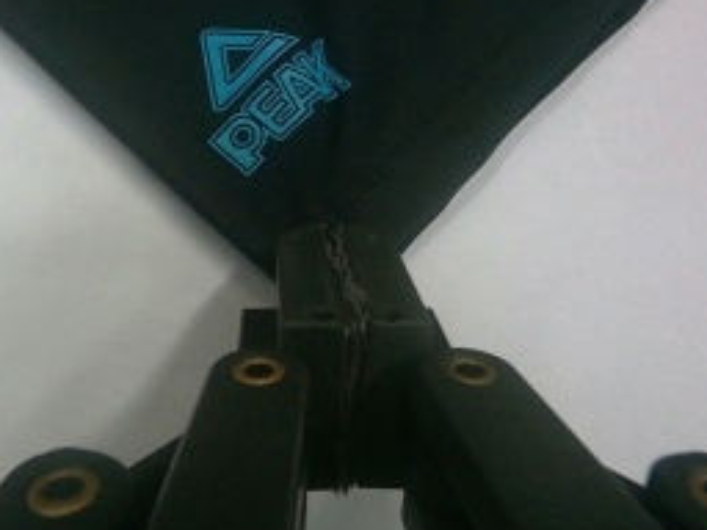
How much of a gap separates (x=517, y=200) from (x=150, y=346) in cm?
7.9

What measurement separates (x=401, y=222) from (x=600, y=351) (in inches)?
1.89

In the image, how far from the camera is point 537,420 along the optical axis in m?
0.067

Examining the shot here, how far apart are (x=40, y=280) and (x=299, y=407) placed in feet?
0.214

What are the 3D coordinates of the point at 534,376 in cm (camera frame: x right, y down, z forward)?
(3.3, 2.1, 11.6)

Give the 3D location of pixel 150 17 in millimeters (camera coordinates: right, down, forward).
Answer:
(-40, -48, 112)

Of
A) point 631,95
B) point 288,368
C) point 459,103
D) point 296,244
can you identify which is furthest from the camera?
point 631,95

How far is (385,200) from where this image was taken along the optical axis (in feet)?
0.347

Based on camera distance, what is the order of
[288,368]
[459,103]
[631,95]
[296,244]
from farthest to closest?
[631,95] > [459,103] > [296,244] > [288,368]

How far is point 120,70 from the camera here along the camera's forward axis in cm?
10.5

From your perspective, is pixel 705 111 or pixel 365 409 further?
pixel 705 111

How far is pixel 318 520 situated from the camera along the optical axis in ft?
0.318

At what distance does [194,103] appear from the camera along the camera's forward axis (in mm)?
103

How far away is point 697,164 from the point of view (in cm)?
14.1

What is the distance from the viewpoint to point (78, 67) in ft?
0.340

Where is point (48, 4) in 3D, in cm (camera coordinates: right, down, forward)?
(-5.9, -5.1, 10.8)

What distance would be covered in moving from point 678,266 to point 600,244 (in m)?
0.016

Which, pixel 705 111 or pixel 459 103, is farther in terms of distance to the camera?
pixel 705 111

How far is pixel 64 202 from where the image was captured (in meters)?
0.110

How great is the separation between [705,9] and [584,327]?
93 millimetres

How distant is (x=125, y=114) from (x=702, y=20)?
0.140m

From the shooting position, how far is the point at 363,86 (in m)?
0.113
